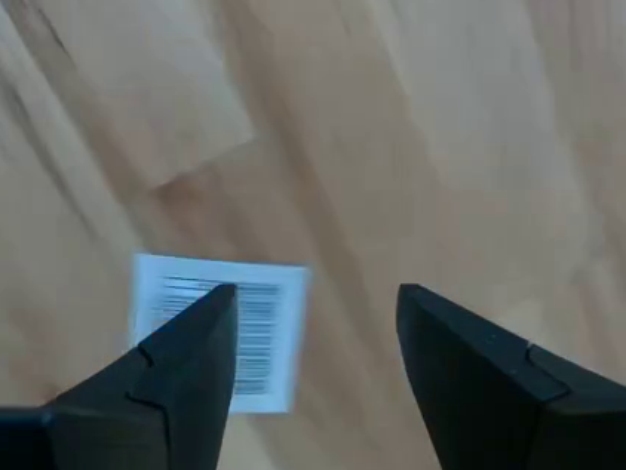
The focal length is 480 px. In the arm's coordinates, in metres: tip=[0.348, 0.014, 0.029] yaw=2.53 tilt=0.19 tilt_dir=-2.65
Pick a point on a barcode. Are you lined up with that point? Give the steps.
Barcode: at (260, 335)
Going straight down, the gripper lands at: (303, 255)
Error right in the image ~ -0.014 m
Error up in the image ~ -0.026 m
Image right, in the arm's axes = (cos(yaw), sin(yaw)) = (cos(2.53), sin(2.53)) = (-0.819, 0.574)
Image up, in the arm's axes = (-sin(yaw), cos(yaw)) = (-0.574, -0.819)
Move = error right * image right + error up * image up = -0.014 * (-0.819, 0.574) + (-0.026) * (-0.574, -0.819) = (0.026, 0.013) m
New position = tip + move = (0.348, 0.014) + (0.026, 0.013) = (0.374, 0.027) m
Length of the move = sqrt(0.026**2 + 0.013**2) = 0.029 m
Lined up (within 0.02 m)? 0.029 >= 0.02, so no
